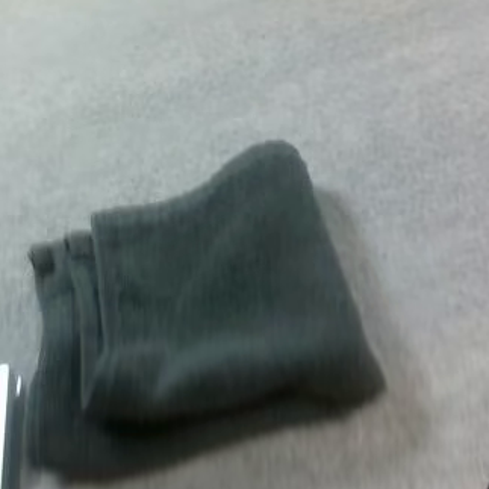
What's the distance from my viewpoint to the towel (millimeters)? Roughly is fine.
411 mm
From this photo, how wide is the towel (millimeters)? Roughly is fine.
148 mm
